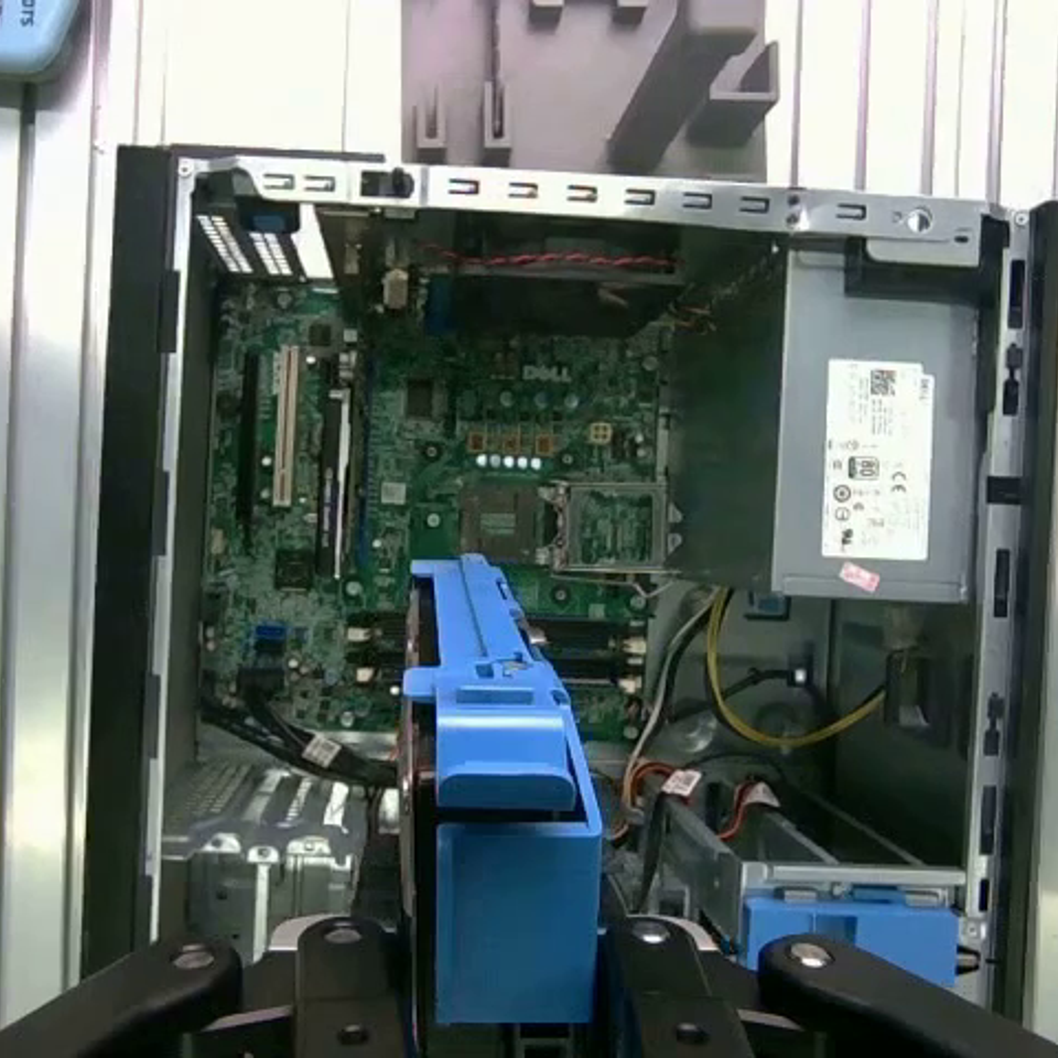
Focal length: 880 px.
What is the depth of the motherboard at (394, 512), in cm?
47.0
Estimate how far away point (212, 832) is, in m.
0.358
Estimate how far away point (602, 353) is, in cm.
48.2
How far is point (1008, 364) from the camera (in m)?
0.334
